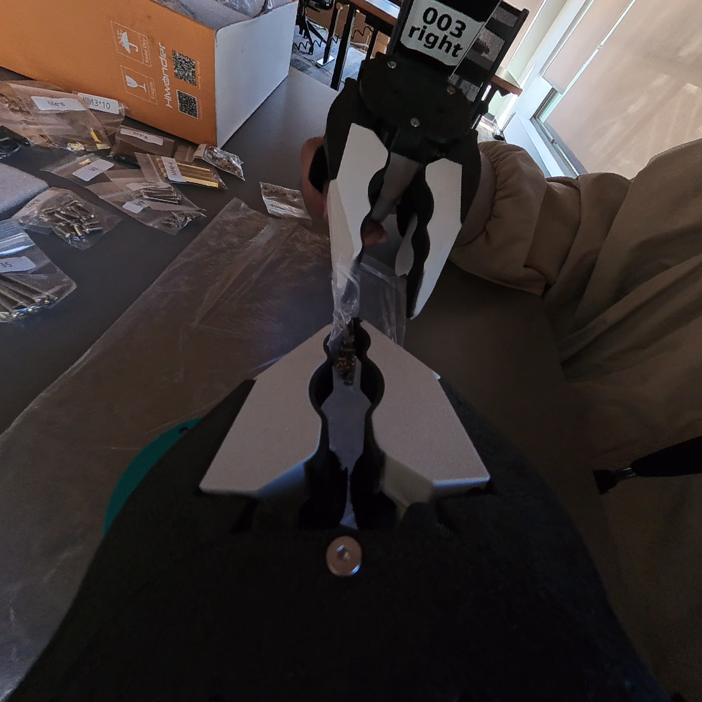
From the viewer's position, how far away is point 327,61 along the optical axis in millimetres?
3276

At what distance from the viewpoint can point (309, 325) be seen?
0.691 feet

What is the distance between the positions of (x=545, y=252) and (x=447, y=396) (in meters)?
0.314

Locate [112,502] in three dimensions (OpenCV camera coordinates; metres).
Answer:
(-0.099, 0.063, 0.122)

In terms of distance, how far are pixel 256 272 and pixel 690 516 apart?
326 millimetres

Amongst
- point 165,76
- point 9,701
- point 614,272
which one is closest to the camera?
point 9,701

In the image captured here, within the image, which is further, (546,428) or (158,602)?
(546,428)

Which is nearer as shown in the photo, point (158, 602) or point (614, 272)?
point (158, 602)

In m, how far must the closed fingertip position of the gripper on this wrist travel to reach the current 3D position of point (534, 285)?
0.284

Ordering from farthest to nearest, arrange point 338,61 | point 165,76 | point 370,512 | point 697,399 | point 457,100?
point 338,61 > point 165,76 > point 697,399 > point 457,100 > point 370,512

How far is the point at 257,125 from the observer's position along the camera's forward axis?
352 millimetres

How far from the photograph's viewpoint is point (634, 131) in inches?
90.13

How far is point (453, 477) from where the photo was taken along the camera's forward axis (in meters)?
0.067

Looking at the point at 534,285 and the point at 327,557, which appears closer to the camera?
the point at 327,557

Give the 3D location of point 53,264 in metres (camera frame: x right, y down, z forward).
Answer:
(-0.168, -0.049, 0.167)

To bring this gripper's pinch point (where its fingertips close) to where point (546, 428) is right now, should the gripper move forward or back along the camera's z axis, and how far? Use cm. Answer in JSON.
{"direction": "forward", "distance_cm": 8.6}

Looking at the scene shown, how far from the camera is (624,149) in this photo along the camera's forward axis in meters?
2.333

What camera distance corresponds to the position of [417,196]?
18.0cm

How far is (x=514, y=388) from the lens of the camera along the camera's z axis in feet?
0.824

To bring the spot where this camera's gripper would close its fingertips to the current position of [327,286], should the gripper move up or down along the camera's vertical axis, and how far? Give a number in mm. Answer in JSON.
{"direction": "up", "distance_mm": 38}

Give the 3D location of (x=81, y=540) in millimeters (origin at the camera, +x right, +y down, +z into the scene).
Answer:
(-104, 73, 113)

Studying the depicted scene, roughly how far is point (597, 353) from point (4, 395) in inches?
17.05

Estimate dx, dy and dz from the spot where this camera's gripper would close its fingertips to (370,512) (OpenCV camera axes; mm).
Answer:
(10, 100, 3)

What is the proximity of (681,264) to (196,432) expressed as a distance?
352 mm

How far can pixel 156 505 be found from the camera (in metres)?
0.061

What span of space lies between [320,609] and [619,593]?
24.3 cm

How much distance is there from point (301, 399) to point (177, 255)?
178 millimetres
